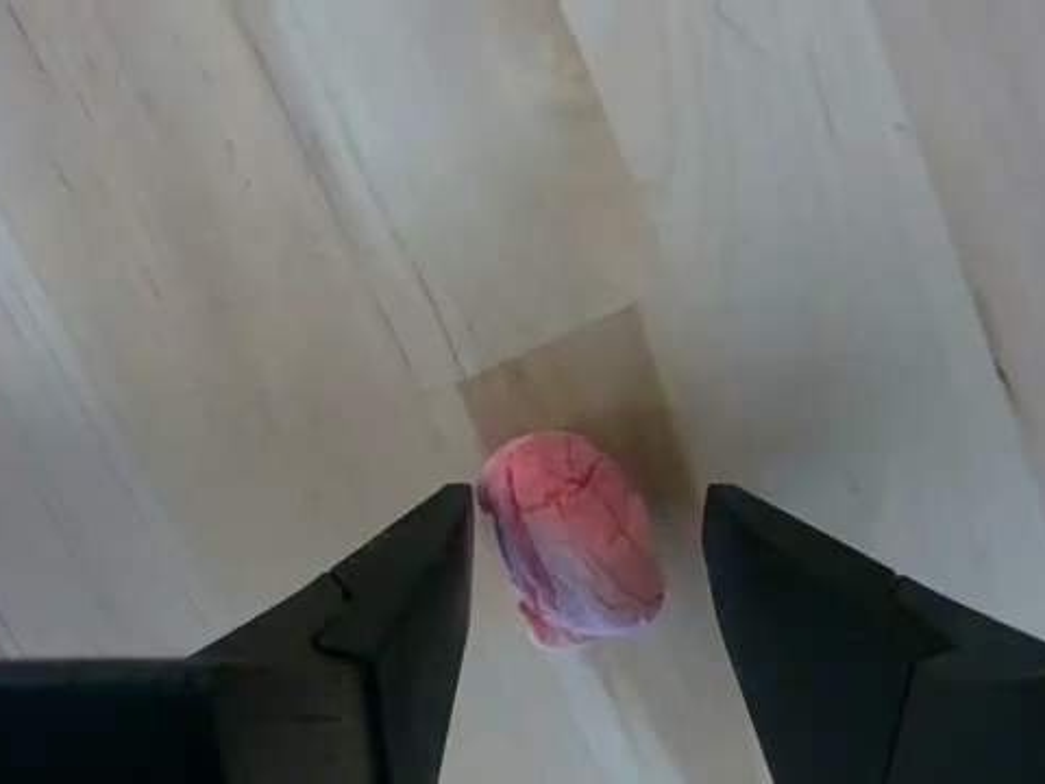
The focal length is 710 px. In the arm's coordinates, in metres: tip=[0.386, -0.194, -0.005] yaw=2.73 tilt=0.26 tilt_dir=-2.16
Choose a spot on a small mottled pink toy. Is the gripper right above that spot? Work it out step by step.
Small mottled pink toy: pixel (560, 499)
Where the gripper would land: (603, 521)
Offset right in the image ~ -0.009 m
Offset up in the image ~ 0.007 m
Image right, in the arm's axes = (cos(yaw), sin(yaw)) = (cos(2.73), sin(2.73)) = (-0.916, 0.400)
Image up, in the arm's axes = (-sin(yaw), cos(yaw)) = (-0.400, -0.916)
Move = offset right * image right + offset up * image up = -0.009 * (-0.916, 0.400) + 0.007 * (-0.400, -0.916) = (0.005, -0.010) m
Goal = tip + move = (0.386, -0.194) + (0.005, -0.010) = (0.391, -0.204) m
Distance to move = sqrt(0.005**2 + (-0.010)**2) = 0.011 m
Lined up (within 0.02 m)? 0.011 < 0.02, so yes
